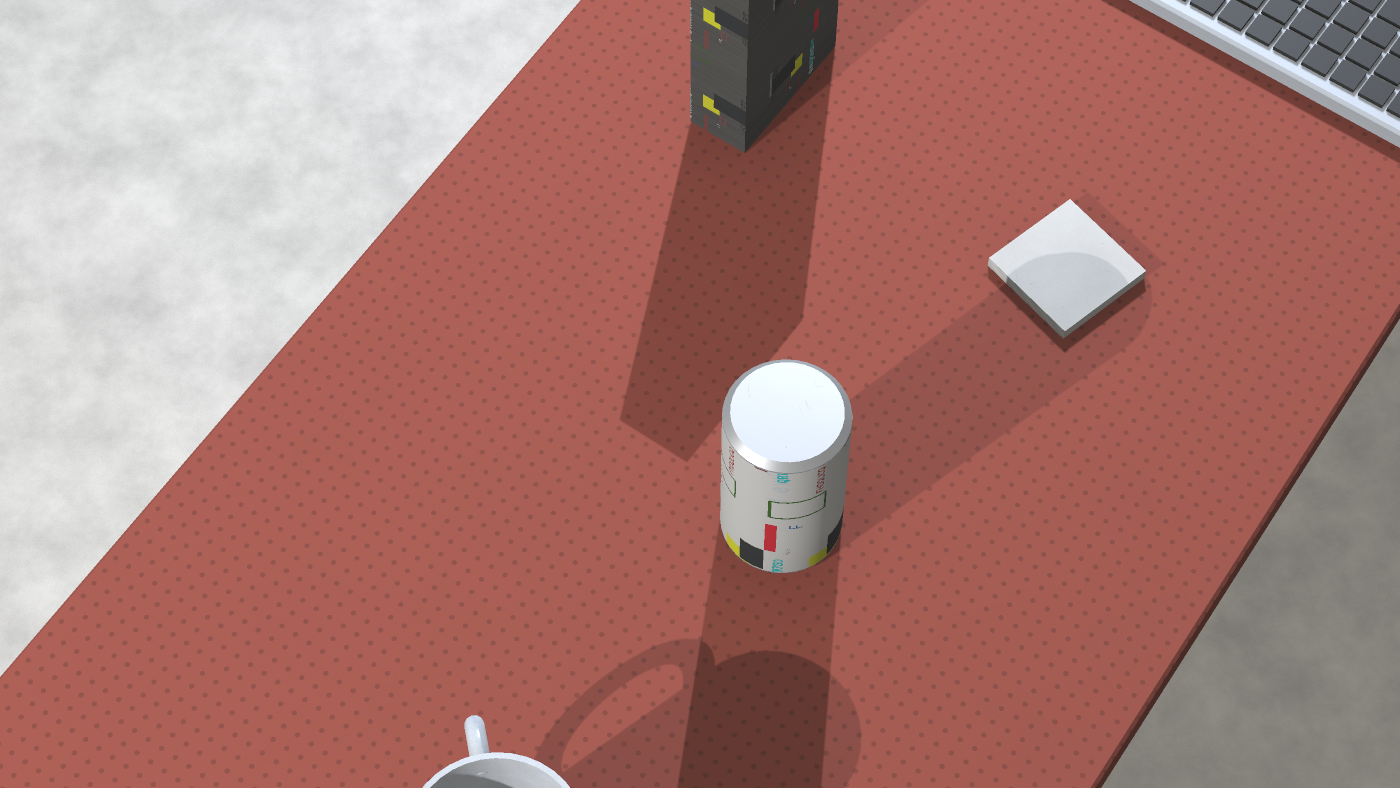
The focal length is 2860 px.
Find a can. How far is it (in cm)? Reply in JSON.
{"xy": [784, 465], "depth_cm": 143.1}
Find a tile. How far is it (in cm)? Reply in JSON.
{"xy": [1066, 268], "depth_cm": 162.1}
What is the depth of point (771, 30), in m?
1.60
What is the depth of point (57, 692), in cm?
150.0
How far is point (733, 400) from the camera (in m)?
1.45
